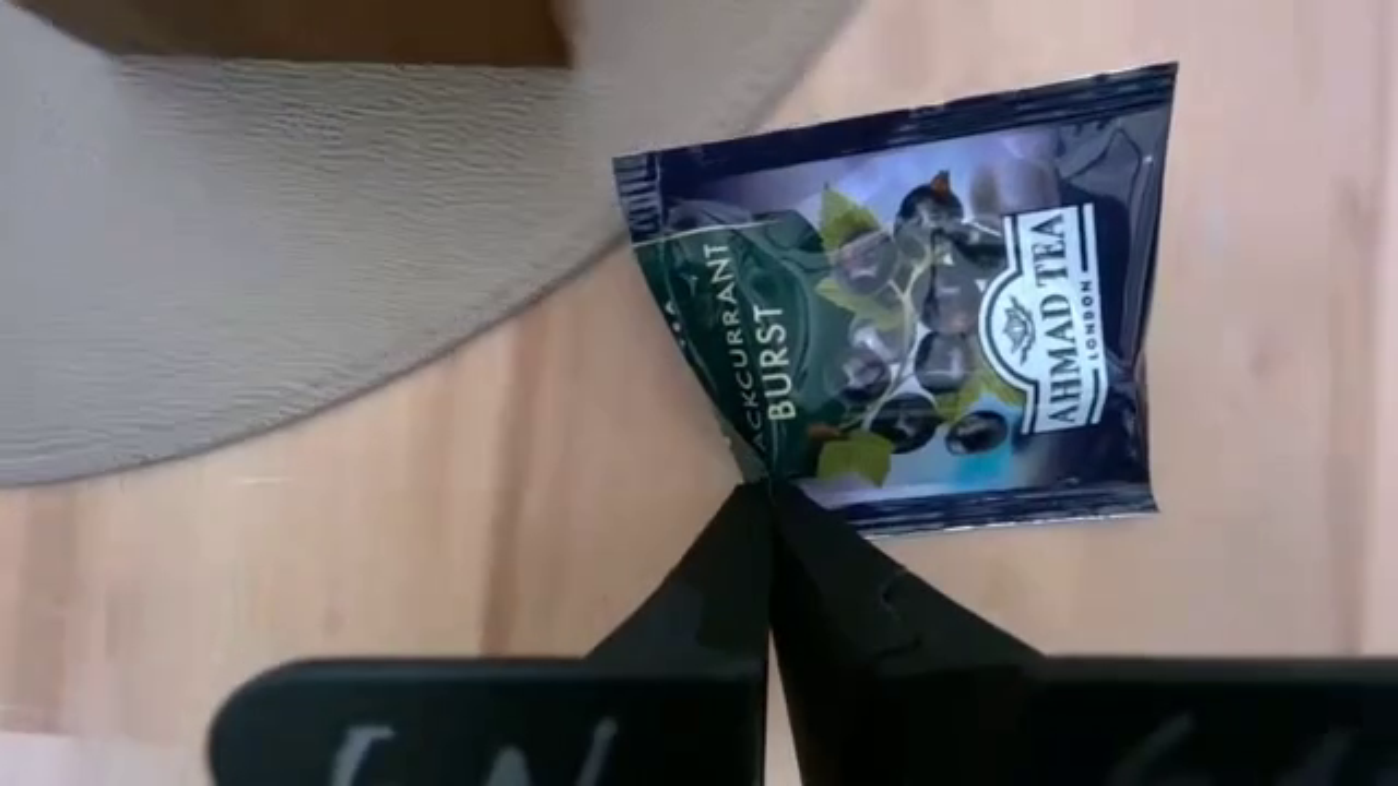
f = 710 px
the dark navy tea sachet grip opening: 63 millimeters.
